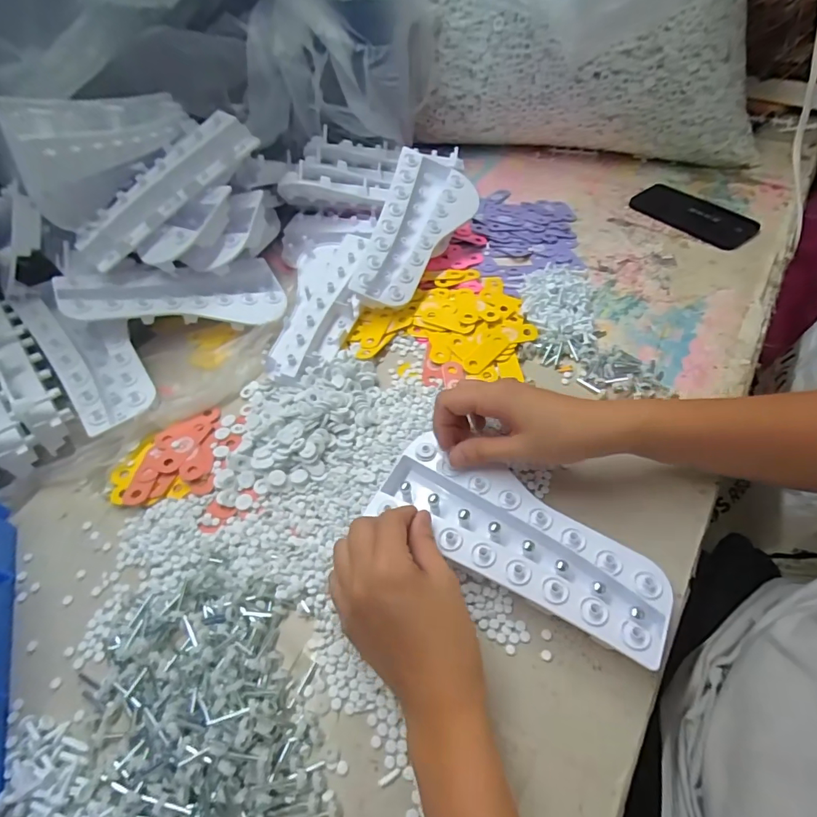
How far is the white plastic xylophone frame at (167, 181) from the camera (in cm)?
50.2
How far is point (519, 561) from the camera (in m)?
0.342
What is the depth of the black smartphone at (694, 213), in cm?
64.8
